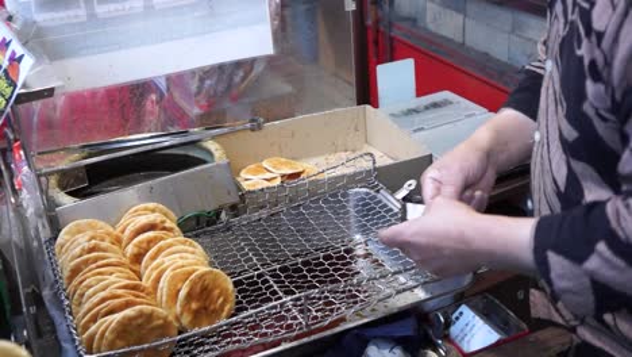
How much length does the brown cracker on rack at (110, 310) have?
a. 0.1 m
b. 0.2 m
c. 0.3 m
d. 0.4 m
a.
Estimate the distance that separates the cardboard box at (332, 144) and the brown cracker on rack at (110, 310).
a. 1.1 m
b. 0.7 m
b.
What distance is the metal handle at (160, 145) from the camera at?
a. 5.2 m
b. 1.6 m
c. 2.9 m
b.
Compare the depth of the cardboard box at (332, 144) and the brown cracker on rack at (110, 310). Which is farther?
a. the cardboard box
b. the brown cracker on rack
a.
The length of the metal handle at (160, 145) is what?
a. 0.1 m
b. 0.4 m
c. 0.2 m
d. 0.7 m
b.
